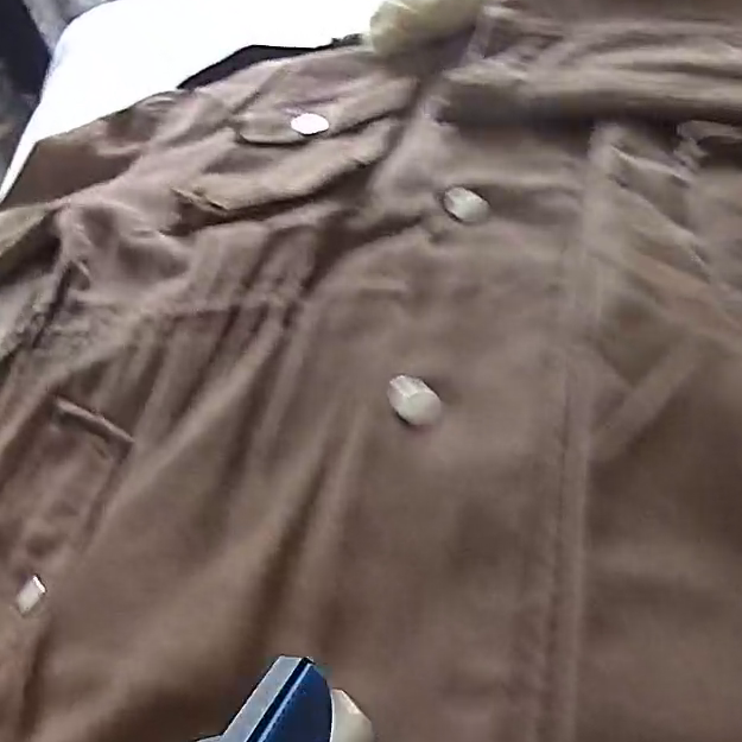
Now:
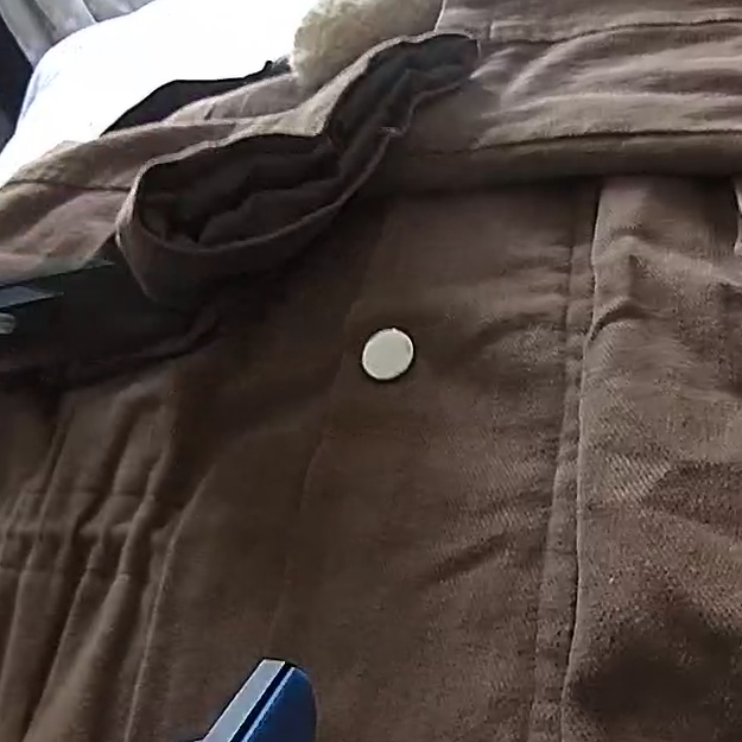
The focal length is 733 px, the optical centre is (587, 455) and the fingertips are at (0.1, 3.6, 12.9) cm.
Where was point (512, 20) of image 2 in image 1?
[536, 21]
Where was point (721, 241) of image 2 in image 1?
[671, 157]
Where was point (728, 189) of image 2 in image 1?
[675, 128]
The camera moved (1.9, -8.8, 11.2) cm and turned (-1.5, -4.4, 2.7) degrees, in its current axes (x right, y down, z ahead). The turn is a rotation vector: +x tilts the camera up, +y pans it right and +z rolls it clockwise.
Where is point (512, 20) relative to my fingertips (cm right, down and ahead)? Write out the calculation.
Same point in image 1: (536, 21)
Lens distortion: significant, but it mostly cancels in the depth
Without the rotation = (536, 21) rotated by (1.5, 4.4, -2.7) degrees = (571, -2)
Parallax in x = 571 - 512 = 59 px
Pixels from centre = 571 - 587 = -16 px
Depth = (focal length * move right - pixels from centre * move ahead) / parallax = (733 * 1.9 - (-16) * 11.2) / 59 = (1392.7 - (-179.2)) / 59 = 1571.9 / 59 = 26.6 cm
Right of the camera: about -3.1 cm
Down from the camera: about -18.2 cm
From the fingertips = (right, down, depth) - fingertips = (-3.1, -18.2, 26.6) - (0.1, 3.6, 12.9) = (-3.2, -21.8, 13.7) cm
Between the fingers? no
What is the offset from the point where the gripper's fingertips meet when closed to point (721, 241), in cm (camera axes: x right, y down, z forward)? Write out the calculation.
Same point in image 1: (671, 157)
Lens distortion: too large to triangulate
Estimated depth: about 19.5 cm
Right of the camera: about 3.7 cm
Down from the camera: about -5.9 cm
From the fingertips = (right, down, depth) - fingertips = (3.7, -5.9, 19.5) - (0.1, 3.6, 12.9) = (3.6, -9.5, 6.6) cm
Between the fingers? no
